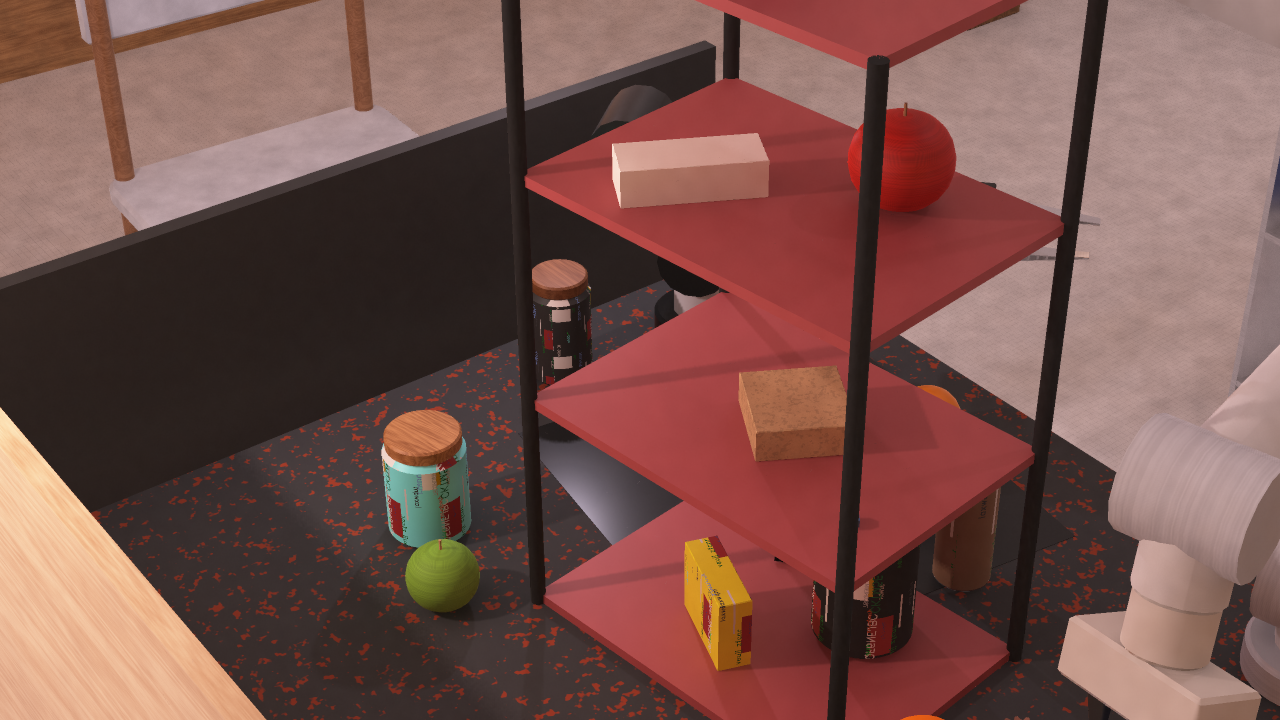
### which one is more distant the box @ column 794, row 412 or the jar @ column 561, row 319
jar

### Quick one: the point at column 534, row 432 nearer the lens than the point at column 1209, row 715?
Nope

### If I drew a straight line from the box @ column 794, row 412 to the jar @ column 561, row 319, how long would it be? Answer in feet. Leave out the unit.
1.6

